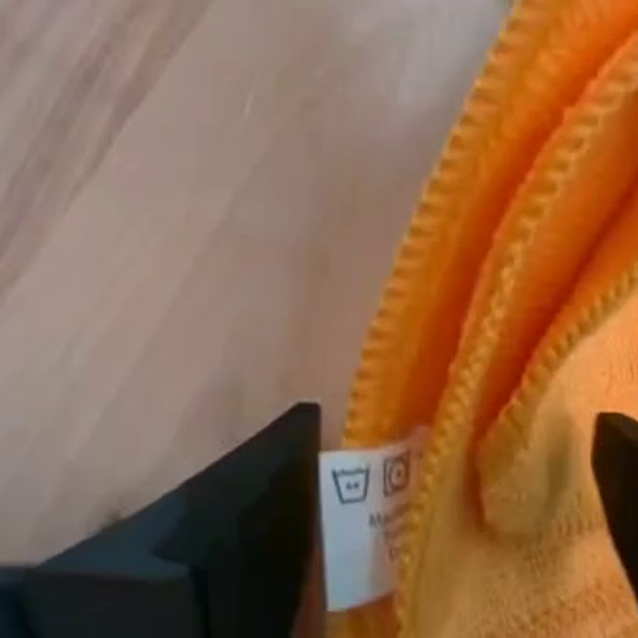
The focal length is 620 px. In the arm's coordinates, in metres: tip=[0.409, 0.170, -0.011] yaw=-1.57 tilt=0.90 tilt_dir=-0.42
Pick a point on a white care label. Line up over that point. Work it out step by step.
White care label: pixel (369, 499)
Spot straight below the gripper: (452, 450)
Offset right in the picture ≈ -0.023 m
Offset up in the picture ≈ -0.014 m
Picture right, in the arm's axes = (cos(yaw), sin(yaw)) = (cos(-1.57), sin(-1.57)) = (0.001, -1.000)
Picture up, in the arm's axes = (-sin(yaw), cos(yaw)) = (1.000, 0.001)
Move = offset right * picture right + offset up * picture up = -0.023 * (0.001, -1.000) + (-0.014) * (1.000, 0.001) = (-0.014, 0.023) m
New position = tip + move = (0.409, 0.170) + (-0.014, 0.023) = (0.395, 0.193) m
Length of the move = sqrt((-0.014)^2 + 0.023^2) = 0.027 m
Lined up already (within 0.02 m)? 0.027 >= 0.02, so no
